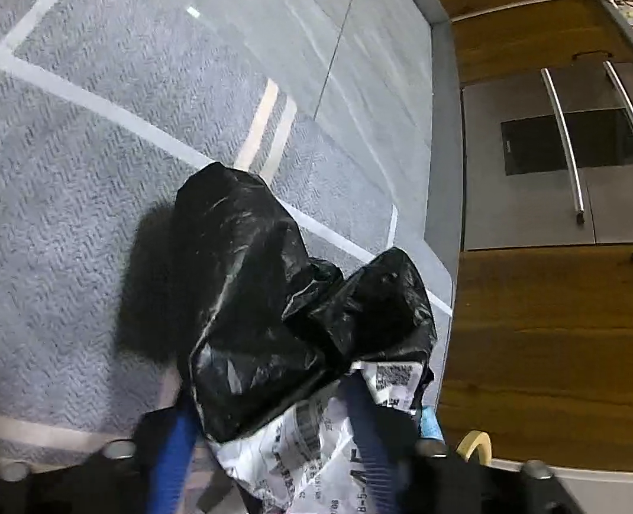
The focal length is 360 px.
Operator: Going by depth from the camera, is the spot at x=545, y=370 the nearer one relative to the spot at x=331, y=168?
Robot: no
Operator: What is the Euclidean distance between the spot at x=331, y=168 and the spot at x=8, y=103?
Robot: 17.0 cm
Operator: Which of these is closer to the viewer: the spot at x=8, y=103 or the spot at x=565, y=166?
Robot: the spot at x=8, y=103
